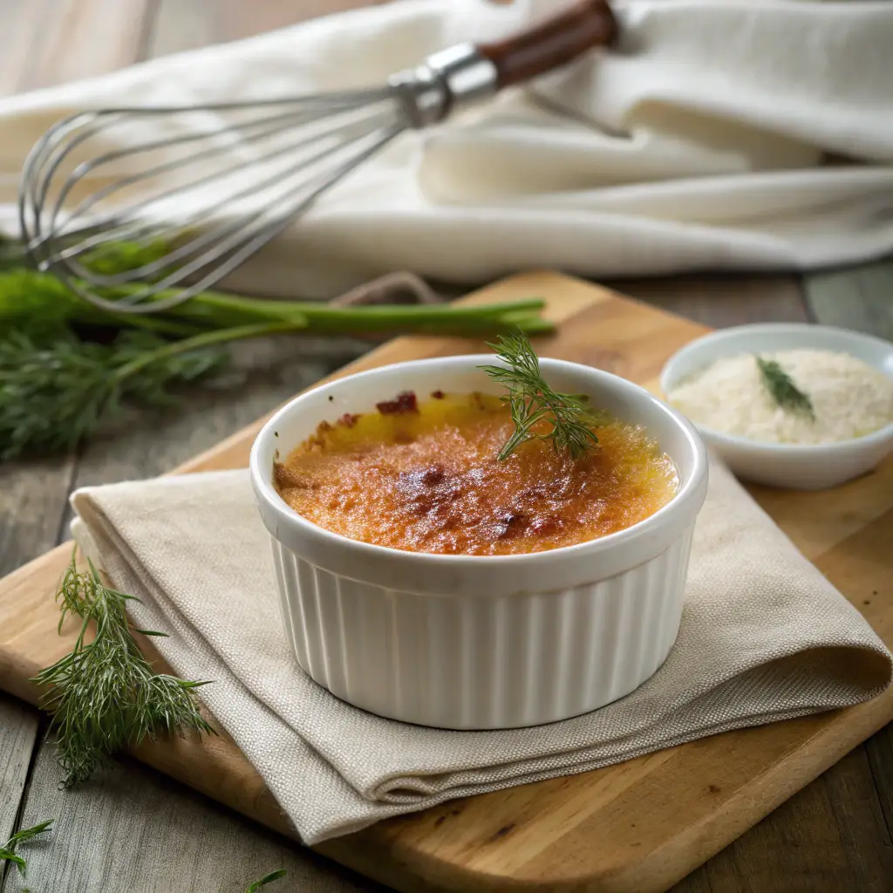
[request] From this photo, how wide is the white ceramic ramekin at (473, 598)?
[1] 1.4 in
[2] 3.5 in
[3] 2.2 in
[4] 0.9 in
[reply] 2
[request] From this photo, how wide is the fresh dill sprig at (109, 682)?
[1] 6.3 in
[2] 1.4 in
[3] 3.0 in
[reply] 2
